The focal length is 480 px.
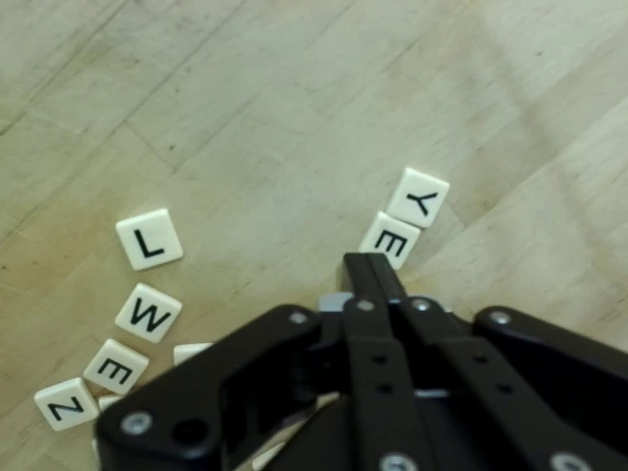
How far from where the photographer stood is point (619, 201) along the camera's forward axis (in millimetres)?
207

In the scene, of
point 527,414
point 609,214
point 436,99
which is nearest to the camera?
point 527,414

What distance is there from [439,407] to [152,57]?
0.425 ft

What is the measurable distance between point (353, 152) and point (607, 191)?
0.355ft

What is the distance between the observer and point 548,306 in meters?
0.22

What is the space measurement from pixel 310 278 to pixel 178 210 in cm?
5.7

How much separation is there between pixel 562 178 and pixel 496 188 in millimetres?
27

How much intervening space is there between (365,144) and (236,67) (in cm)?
5.3

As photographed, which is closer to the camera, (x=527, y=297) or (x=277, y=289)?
(x=277, y=289)

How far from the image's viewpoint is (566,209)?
0.20 metres

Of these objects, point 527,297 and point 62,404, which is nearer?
point 62,404

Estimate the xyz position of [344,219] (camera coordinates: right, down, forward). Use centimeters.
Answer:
(1.1, -0.6, 18.3)

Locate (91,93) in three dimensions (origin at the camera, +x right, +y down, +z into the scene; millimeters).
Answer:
(-71, -45, 149)

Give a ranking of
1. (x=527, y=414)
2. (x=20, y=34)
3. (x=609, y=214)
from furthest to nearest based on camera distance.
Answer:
(x=609, y=214) → (x=20, y=34) → (x=527, y=414)

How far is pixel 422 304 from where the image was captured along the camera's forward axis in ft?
0.43

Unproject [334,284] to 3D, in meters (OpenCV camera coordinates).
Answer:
(0.008, 0.019, 0.192)

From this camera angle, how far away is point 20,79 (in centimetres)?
14.3

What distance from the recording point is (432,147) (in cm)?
18.1

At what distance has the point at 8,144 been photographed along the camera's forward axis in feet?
0.49

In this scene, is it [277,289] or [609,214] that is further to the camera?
[609,214]

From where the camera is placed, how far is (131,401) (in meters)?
0.09

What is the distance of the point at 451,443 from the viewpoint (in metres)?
0.09

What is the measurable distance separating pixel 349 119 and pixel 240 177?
0.04 metres
